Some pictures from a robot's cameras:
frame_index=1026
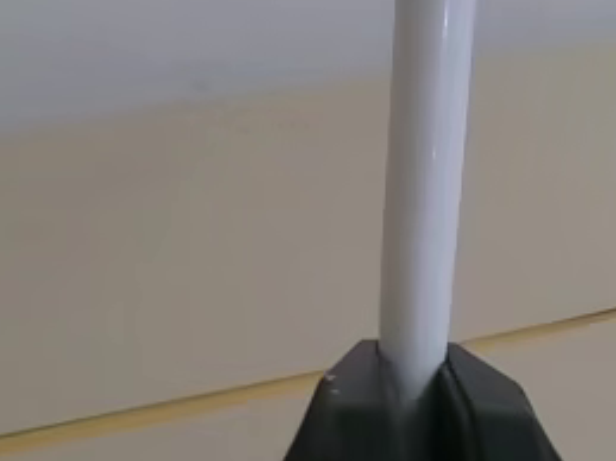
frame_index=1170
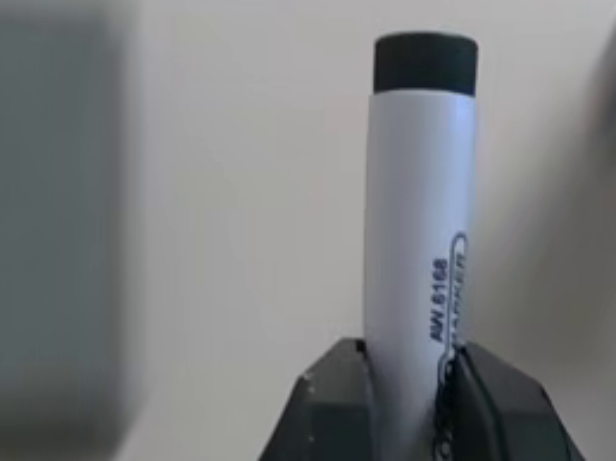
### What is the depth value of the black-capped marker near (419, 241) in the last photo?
Estimated at 11.5 centimetres.

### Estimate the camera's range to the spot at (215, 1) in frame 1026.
Maybe 90.1 centimetres.

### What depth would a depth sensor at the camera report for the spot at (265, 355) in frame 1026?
It's about 47.5 centimetres away.

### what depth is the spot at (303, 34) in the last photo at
Estimated at 39.2 centimetres.

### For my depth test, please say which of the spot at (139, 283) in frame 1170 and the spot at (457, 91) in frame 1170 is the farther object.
The spot at (139, 283) in frame 1170 is more distant.

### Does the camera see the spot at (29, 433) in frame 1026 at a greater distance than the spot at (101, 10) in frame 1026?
Nope

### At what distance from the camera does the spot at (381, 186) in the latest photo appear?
Looks like 11.7 centimetres.

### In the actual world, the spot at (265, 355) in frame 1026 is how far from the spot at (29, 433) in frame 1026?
12.0 centimetres or so.

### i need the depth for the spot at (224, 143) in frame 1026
I'd estimate 79.7 centimetres.

